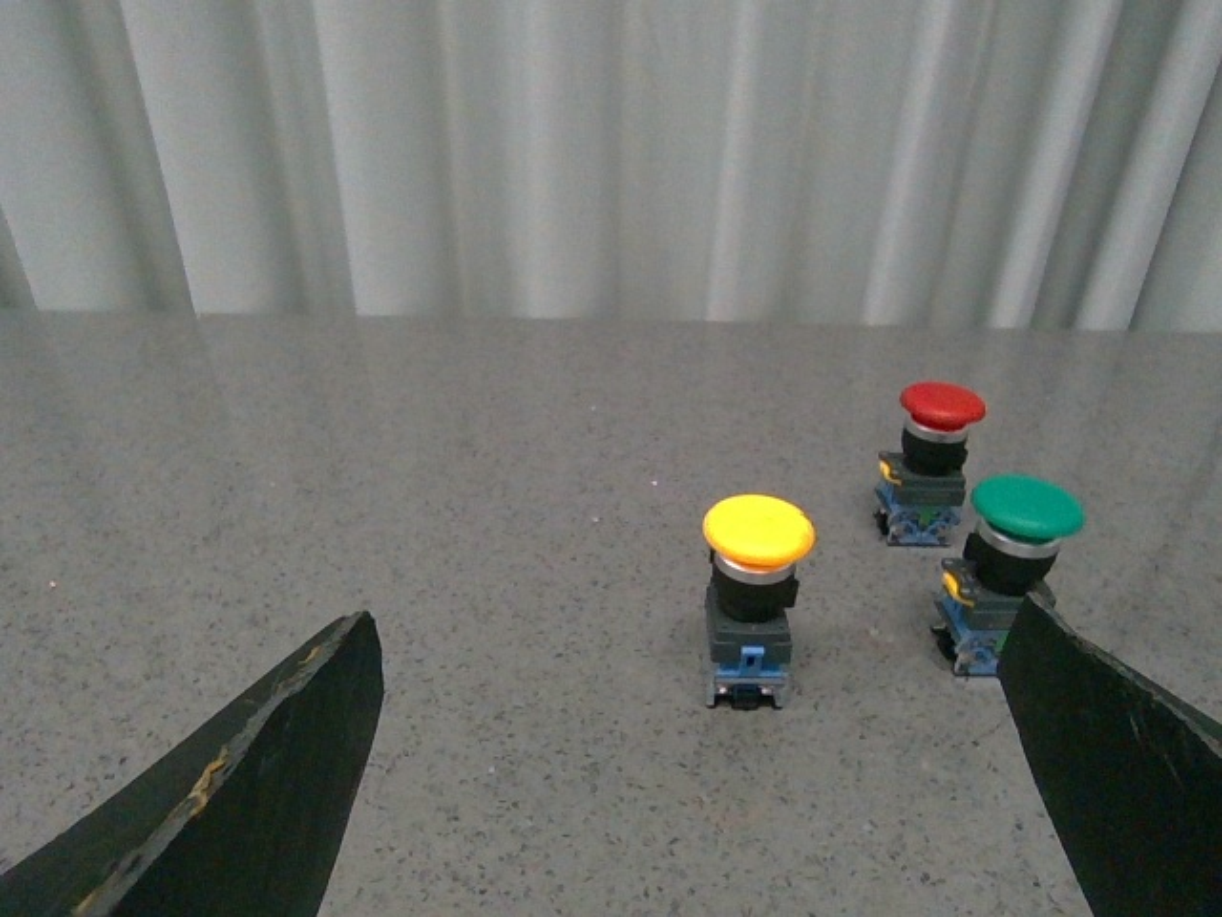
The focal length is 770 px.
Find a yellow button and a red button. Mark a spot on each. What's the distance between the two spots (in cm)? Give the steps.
Yellow button: pixel (757, 530), depth ≈ 26.3 cm
Red button: pixel (940, 405), depth ≈ 35.3 cm
Offset across the image ≈ 11.5 cm
Depth offset = 35.3 - 26.3 = 9.0 cm
Total distance = sqrt(offset across the image^2 + depth offset^2) = sqrt(11.5^2 + 9.0^2) = 14.6 cm
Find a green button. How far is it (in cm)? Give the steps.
Pixel: (1024, 507)
Edge pixels: (976, 509), (1081, 509)
Size in the image = 1081 - 976 = 105 px
Real size ≈ 3.7 cm
Depth = focal length * real size / size in the image = 770 * 3.7 / 105 = 27.1 cm
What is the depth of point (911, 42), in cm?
57.7
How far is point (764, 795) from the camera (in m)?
0.255
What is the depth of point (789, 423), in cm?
50.4
